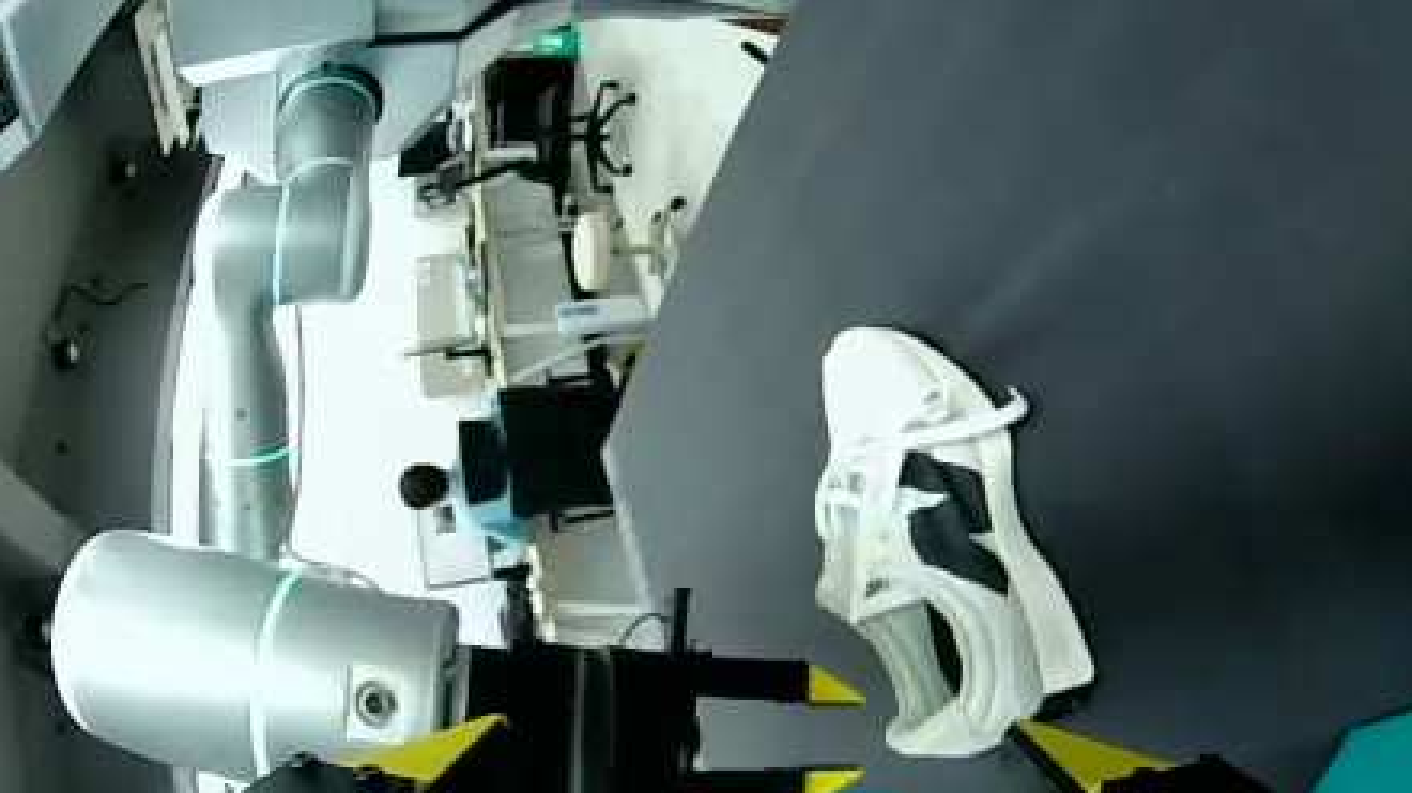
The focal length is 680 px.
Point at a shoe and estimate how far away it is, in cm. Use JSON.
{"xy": [932, 563], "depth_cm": 36.4}
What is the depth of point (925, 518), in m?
0.38
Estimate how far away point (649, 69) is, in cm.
285.9
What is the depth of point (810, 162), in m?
0.54
